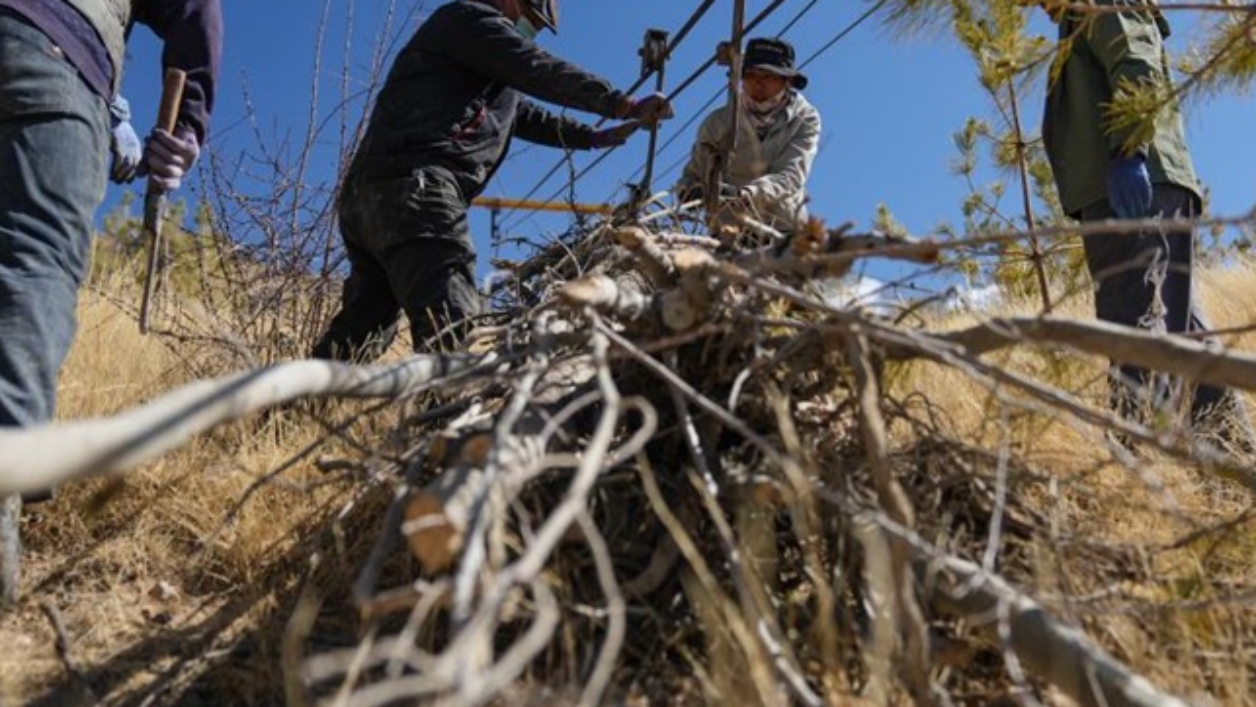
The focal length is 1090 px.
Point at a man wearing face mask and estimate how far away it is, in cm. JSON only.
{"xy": [1122, 155], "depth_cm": 340.6}
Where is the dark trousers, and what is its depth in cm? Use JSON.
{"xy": [1151, 297], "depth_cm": 335.8}
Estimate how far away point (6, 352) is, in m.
2.282
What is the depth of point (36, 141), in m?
2.471
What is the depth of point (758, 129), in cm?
447.0
